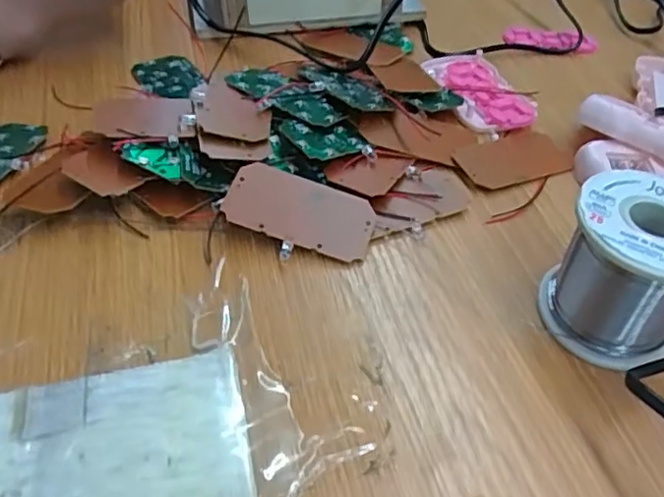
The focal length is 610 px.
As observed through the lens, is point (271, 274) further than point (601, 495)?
Yes

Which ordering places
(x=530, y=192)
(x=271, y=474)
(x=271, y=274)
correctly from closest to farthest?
(x=271, y=474)
(x=271, y=274)
(x=530, y=192)

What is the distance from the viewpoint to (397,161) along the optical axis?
1.146ft

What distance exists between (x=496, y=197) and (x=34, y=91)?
310 millimetres

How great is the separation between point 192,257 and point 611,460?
204 mm

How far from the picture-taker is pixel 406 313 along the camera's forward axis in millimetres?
284

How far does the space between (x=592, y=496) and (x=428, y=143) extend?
202 millimetres

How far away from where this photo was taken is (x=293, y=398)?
0.833 feet

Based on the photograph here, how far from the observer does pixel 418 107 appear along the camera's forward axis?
0.380m

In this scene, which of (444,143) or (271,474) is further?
(444,143)

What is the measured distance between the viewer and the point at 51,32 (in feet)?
1.414

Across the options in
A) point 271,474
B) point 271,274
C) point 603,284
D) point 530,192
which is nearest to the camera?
point 271,474

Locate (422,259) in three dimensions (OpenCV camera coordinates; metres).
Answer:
(0.046, 0.006, 0.309)

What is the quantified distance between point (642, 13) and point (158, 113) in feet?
1.399

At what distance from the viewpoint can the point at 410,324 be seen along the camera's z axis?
0.281 meters

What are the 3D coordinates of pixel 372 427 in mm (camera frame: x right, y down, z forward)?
(16, 70, 246)

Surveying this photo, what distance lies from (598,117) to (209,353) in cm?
25.9

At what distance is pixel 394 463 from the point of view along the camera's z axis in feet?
0.776

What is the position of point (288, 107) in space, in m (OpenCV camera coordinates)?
(-0.025, -0.083, 0.356)

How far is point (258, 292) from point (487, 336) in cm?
10.7

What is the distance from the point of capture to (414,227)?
1.049ft

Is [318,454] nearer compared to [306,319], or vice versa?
[318,454]

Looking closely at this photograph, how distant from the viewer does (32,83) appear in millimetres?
421
